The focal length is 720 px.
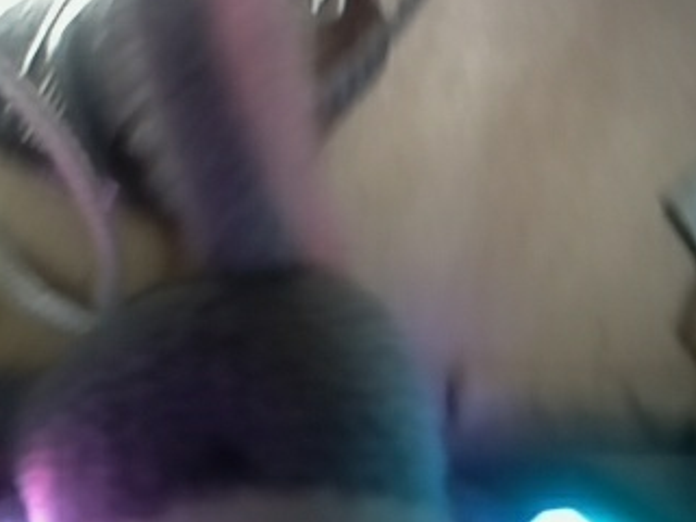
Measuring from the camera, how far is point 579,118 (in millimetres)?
81

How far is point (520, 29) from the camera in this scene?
7.8 cm

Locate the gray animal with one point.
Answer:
(249,466)

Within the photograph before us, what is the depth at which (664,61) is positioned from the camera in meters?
0.082

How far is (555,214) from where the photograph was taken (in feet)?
0.267

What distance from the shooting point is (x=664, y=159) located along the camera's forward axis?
3.28 inches

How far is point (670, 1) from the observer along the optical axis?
0.266 ft

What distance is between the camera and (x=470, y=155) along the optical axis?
78mm

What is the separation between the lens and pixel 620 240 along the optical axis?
0.083 metres
